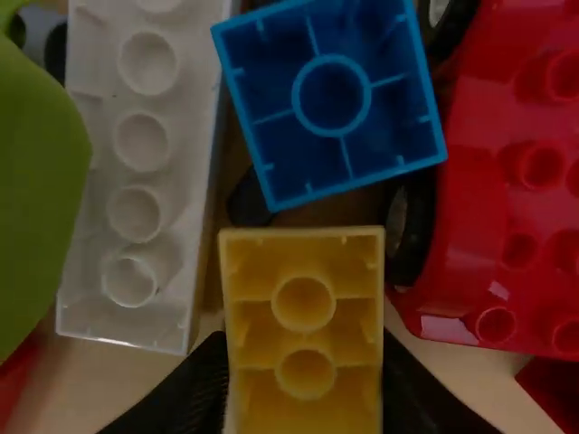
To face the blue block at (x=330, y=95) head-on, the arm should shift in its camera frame up.
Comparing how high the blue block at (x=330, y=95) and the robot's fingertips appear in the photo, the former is higher.
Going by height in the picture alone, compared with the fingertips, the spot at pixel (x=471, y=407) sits lower.
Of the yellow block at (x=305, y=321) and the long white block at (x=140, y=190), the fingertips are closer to the yellow block.
